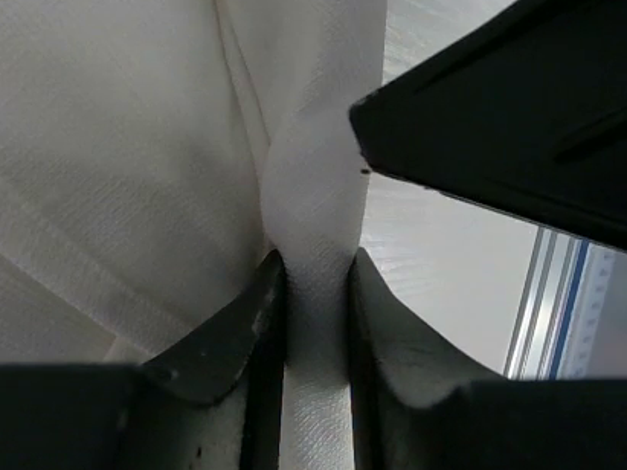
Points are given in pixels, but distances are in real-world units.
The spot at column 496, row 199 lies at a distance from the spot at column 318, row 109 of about 2 in.
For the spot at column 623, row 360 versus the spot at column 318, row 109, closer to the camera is the spot at column 318, row 109.
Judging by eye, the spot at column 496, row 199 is 4 in from the camera.
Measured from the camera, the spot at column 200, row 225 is 5 in away.
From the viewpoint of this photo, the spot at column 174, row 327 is 5 in away.
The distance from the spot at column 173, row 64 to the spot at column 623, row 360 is 18 in.
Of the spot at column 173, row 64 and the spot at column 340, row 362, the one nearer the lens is the spot at column 173, row 64.
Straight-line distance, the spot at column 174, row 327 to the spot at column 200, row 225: 1 in.
